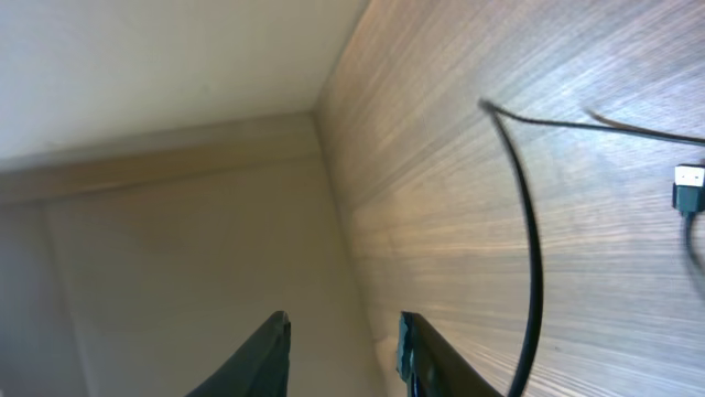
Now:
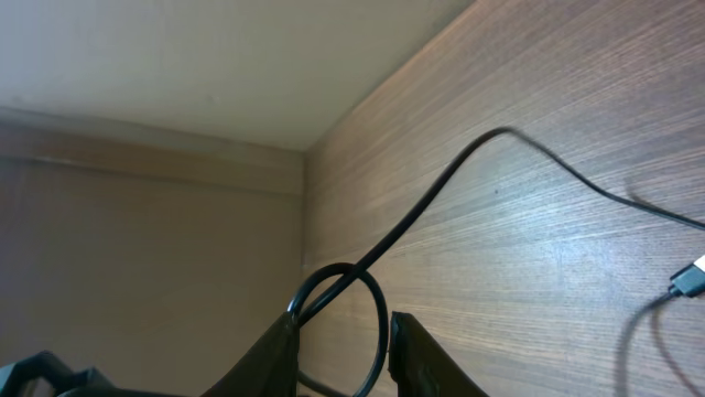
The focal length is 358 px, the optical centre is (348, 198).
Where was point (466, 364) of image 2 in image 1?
[496, 268]
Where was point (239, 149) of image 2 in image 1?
[250, 126]
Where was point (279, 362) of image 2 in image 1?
on the gripper
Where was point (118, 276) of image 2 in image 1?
[185, 268]
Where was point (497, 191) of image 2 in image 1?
[486, 101]
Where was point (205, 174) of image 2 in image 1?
[227, 159]
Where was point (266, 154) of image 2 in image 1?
[276, 124]
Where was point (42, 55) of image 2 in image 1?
[50, 98]
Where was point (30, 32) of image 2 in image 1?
[32, 81]
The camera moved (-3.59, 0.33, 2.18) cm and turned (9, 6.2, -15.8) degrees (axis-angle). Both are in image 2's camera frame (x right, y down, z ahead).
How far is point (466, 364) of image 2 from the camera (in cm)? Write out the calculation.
In image 1: (496, 268)
Lens distortion: small
Corrected for the turn = (496, 268) rotated by (-9, -6.2, 15.8) degrees = (427, 358)
Shift in x = 427 - 466 = -39 px
Pixels from centre = 427 - 348 = 79 px
Depth = (focal length * move right - pixels from centre * move ahead) / shift = (358 * (-3.59) - 79 * 2.18) / (-39) = (-1285.22 - 172.22) / (-39) = -1457.44 / (-39) = 37.4 cm
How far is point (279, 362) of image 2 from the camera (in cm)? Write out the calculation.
In image 1: it moves with the camera, so can't triangulate
Depth by eye: about 6.8 cm
